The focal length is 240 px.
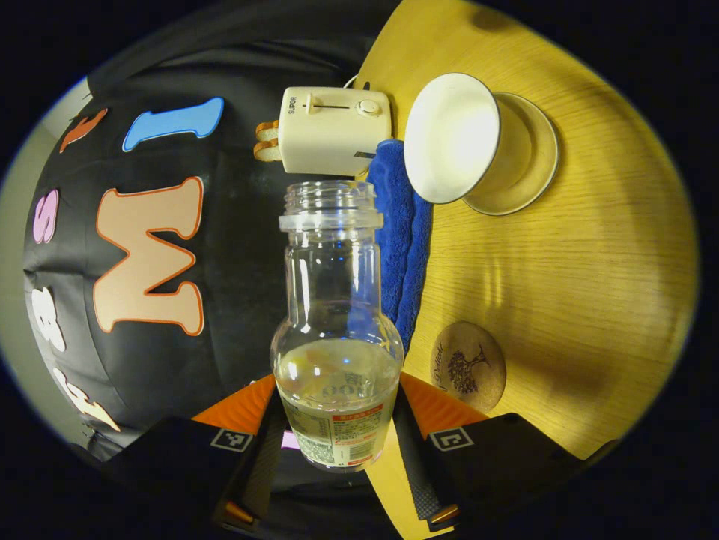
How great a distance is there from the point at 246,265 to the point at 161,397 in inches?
18.07

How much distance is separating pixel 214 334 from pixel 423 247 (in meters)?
0.434

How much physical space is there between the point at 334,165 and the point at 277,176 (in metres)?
0.154

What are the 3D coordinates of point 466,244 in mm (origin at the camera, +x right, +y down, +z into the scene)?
(88, -24, 181)

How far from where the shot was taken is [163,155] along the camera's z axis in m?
0.338

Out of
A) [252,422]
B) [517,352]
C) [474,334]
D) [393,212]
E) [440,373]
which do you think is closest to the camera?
[252,422]

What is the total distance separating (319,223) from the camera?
7.3 centimetres

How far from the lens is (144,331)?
341 mm

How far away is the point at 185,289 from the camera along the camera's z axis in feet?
1.246

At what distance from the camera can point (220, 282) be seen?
1.352 ft

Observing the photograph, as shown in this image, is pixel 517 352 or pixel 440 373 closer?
pixel 517 352

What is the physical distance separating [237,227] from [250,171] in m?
0.140

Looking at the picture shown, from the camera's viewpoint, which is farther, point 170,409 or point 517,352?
point 170,409

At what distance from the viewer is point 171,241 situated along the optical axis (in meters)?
0.366

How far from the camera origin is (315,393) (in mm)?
74

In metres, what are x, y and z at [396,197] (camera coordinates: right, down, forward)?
(0.037, -0.081, 0.225)

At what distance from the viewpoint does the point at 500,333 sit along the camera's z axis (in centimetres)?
14.1
